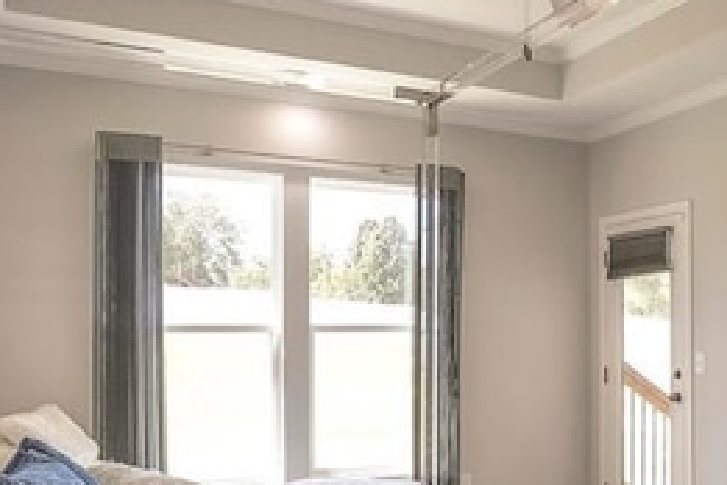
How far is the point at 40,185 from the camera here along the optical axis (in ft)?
15.1

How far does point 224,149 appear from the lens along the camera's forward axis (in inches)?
190

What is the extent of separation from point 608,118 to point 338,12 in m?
1.85

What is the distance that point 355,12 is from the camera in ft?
14.6

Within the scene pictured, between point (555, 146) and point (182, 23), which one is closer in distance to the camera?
point (182, 23)

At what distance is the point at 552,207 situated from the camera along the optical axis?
546 centimetres

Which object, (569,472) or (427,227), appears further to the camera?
(569,472)

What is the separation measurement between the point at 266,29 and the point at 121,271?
1383 millimetres

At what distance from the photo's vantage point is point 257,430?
491 centimetres

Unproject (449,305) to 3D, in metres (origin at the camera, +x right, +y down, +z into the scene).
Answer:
(0.53, 0.37, 4.95)

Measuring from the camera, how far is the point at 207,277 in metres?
4.90

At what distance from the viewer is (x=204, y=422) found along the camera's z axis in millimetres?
4826

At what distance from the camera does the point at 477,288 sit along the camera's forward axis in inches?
207

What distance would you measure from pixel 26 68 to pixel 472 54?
2.20m

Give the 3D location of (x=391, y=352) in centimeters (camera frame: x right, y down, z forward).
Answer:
(20, 68, 519)

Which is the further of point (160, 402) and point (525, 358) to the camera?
point (525, 358)

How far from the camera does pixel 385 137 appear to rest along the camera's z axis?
5130 millimetres

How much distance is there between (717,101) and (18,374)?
152 inches

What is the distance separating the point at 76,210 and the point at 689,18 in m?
3.15

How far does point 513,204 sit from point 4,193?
2.75 m

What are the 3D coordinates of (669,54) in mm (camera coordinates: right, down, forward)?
(1511, -931, 4006)
